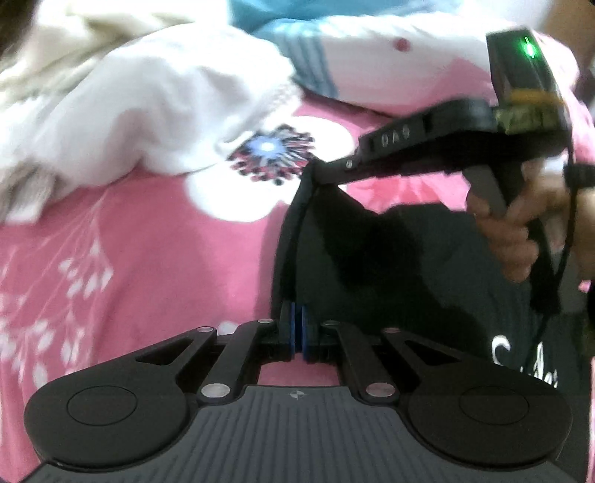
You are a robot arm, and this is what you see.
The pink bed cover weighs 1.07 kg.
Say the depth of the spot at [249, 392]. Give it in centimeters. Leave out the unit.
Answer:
6.4
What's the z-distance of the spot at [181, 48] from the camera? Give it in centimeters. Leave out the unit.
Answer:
21.1
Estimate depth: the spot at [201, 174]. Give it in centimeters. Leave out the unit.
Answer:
28.7
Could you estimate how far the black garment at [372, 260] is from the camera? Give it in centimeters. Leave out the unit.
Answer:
26.5
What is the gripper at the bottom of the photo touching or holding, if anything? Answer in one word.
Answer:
Fabric
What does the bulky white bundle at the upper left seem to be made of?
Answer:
It seems to be made of soft fabric.
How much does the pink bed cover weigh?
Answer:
The pink bed cover weighs 1.07 kg.
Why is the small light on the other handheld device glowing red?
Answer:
It's glowing green, not red.
